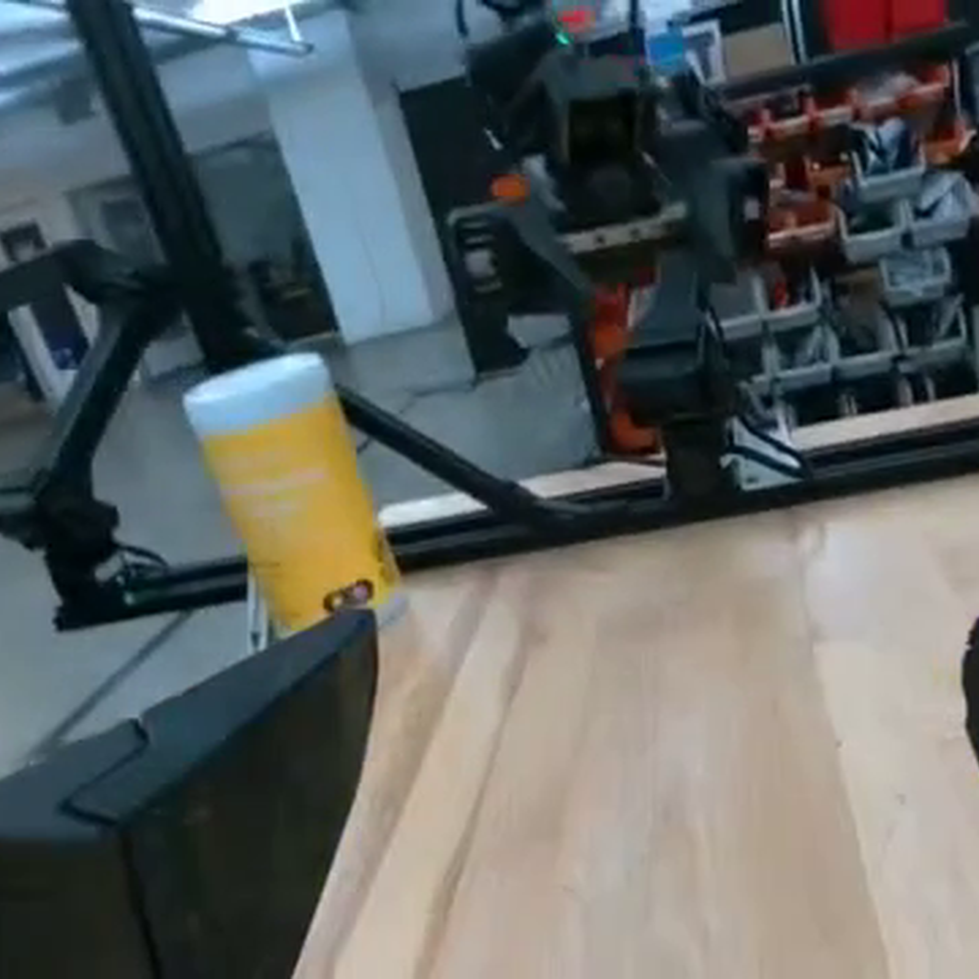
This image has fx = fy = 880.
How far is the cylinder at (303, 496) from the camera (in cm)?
64.7
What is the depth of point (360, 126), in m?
5.26
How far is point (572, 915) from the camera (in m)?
0.39
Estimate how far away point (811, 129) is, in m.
2.09
